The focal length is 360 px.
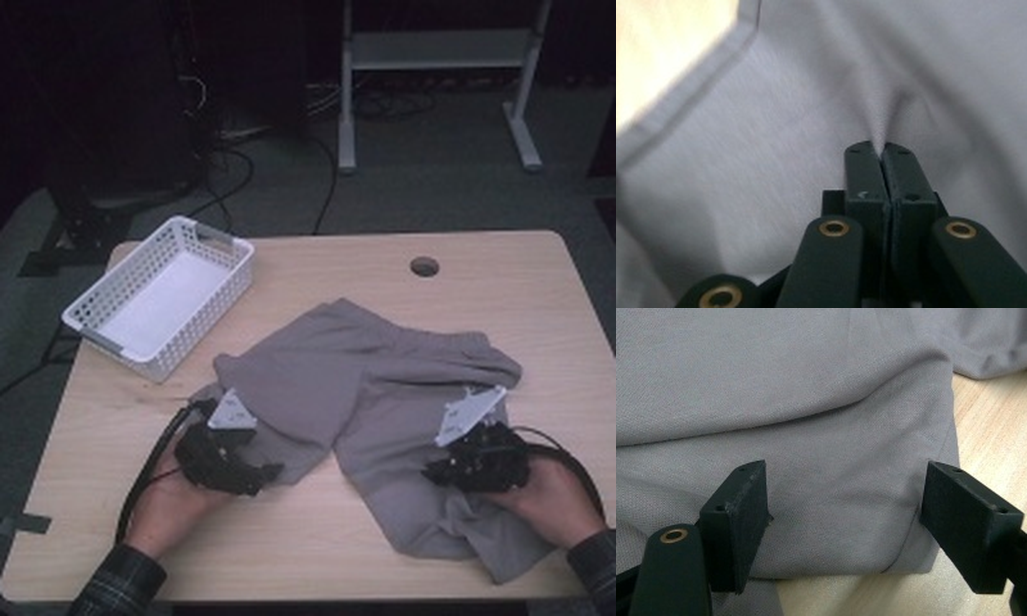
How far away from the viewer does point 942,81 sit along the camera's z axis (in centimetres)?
12.6

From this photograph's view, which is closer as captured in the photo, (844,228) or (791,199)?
(844,228)

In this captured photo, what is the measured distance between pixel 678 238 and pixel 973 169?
0.097 metres

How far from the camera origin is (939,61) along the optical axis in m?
0.127

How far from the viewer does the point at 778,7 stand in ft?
0.418

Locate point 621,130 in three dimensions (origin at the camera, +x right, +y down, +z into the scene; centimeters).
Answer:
(-6.6, -0.8, 12.1)

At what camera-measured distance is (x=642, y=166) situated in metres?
0.110

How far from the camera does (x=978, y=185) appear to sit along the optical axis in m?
0.118

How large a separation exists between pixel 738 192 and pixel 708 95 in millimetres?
35

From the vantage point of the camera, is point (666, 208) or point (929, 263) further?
point (666, 208)

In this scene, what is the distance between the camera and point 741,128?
118 millimetres

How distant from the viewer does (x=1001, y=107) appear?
0.392 feet

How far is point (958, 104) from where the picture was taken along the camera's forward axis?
0.405 ft

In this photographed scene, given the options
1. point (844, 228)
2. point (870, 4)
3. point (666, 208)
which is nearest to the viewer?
point (844, 228)

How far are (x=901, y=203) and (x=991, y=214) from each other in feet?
0.193

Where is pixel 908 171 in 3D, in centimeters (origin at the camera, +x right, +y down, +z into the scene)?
(2.1, 0.4, 8.6)

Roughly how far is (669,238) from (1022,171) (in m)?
0.112

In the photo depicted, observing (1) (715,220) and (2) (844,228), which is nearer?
(2) (844,228)

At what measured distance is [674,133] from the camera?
11.6cm

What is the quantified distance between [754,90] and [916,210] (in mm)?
73

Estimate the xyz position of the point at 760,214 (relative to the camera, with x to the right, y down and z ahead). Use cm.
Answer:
(-1.8, 1.8, 11.1)

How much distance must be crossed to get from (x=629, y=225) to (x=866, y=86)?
83 mm

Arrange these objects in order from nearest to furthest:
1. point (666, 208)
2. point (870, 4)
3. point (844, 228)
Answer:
1. point (844, 228)
2. point (666, 208)
3. point (870, 4)
